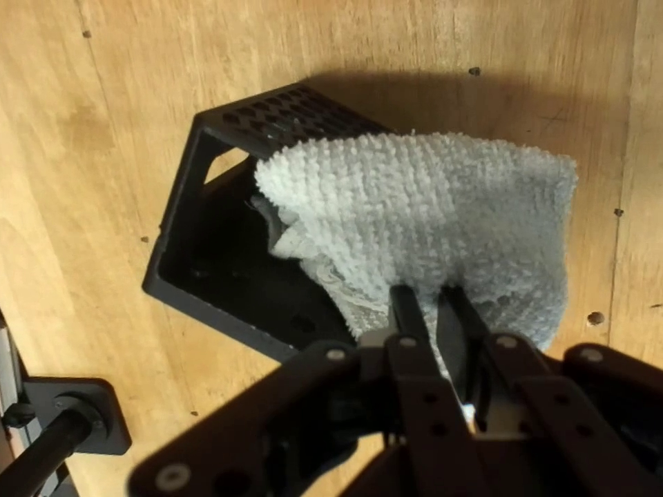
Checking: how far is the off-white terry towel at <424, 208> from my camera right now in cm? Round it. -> 16 centimetres
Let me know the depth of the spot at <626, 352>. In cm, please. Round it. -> 32 centimetres
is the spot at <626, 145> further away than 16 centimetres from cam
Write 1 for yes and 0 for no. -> 1
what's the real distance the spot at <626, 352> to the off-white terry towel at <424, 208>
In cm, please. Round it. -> 23 centimetres
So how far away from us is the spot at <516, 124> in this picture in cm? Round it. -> 28 centimetres
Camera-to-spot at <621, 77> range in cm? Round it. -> 26 centimetres
